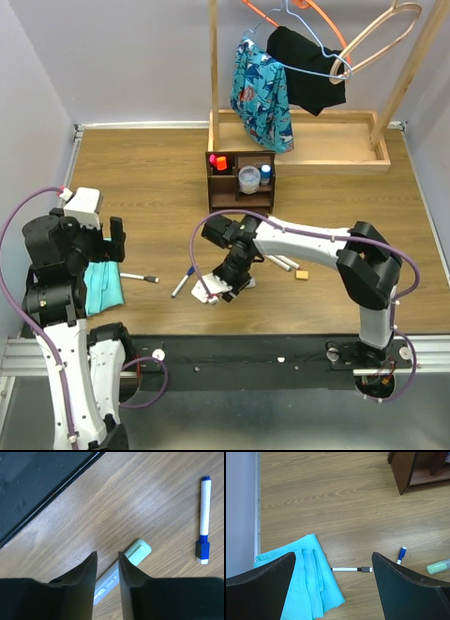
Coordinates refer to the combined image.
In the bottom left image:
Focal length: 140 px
(1) Do I correct left or right to get aligned with the pale-green highlighter at x=138, y=552?
[A] right
[B] left
Solution: A
(2) What distance separates the pale-green highlighter at x=138, y=552 from the camera?
[A] 17.5 centimetres
[B] 35.4 centimetres
[C] 8.6 centimetres
Solution: A
